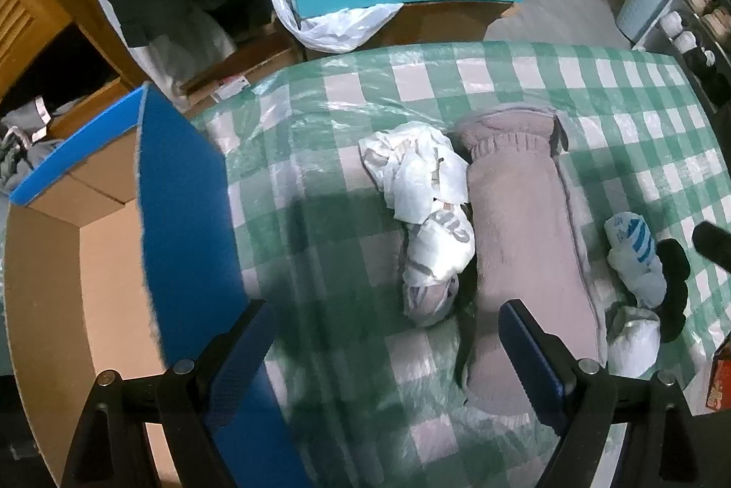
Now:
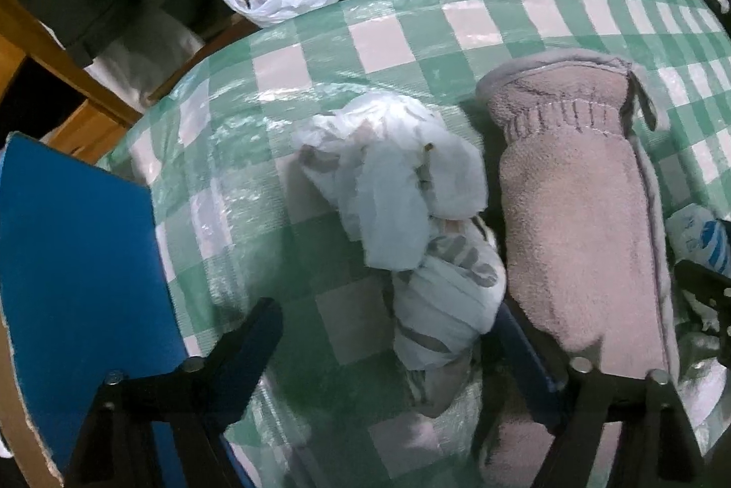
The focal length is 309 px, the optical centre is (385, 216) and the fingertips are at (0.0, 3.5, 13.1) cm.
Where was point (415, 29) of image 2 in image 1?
[436, 76]
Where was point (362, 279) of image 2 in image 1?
[390, 231]
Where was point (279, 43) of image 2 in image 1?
[343, 69]
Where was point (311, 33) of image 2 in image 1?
[365, 67]
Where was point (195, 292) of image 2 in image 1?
[265, 232]
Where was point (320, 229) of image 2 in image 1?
[367, 196]
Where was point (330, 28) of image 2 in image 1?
[379, 66]
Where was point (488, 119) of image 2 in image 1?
[461, 144]
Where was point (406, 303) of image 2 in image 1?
[414, 246]
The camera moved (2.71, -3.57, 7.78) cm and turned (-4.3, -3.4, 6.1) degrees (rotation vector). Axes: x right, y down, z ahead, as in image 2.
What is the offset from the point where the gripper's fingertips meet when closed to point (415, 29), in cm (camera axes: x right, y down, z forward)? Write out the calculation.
Same point in image 1: (436, 76)
Lens distortion: large, but it has little effect on this depth
Without the rotation = (436, 76) rotated by (4.3, 3.4, -6.1) degrees = (440, 39)
Parallax in x = 440 - 415 = 25 px
Pixels from centre = 440 - 385 = 55 px
Depth = (focal length × move right - pixels from centre × move ahead) / parallax = (309 × 2.71 - 55 × 7.78) / 25 = (837.39 - 427.9) / 25 = 409.49 / 25 = 16.4 cm
Right of the camera ≈ 1.8 cm
Down from the camera ≈ -11.4 cm
From the fingertips = (right, down, depth) - fingertips = (1.8, -11.4, 16.4) - (0.0, 3.5, 13.1) = (1.8, -14.9, 3.3) cm
Would the fingertips close on that exact spot? no
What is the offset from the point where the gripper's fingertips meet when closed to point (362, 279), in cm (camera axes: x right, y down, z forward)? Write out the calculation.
Same point in image 1: (390, 231)
Lens distortion: small
Without the rotation = (390, 231) rotated by (4.3, 3.4, -6.1) degrees = (409, 206)
Parallax in y = 206 - 279 = -73 px
Pixels from centre = 206 - 216 = -10 px
Depth = (focal length × move down - pixels from centre × move ahead) / parallax = (309 × (-3.57) - (-10) × 7.78) / (-73) = (-1103.13 - (-77.8)) / (-73) = -1025.33 / (-73) = 14.0 cm
Right of the camera = (x - centre x) × depth / focal length = (362 - 385) × 14.0 / 309 = -1.0 cm
Down from the camera = (y - centre y) × depth / focal length = (279 - 216) × 14.0 / 309 = 2.9 cm
From the fingertips = (right, down, depth) - fingertips = (-1.0, 2.9, 14.0) - (0.0, 3.5, 13.1) = (-1.0, -0.6, 0.9) cm
Would the fingertips close on that exact spot? maybe
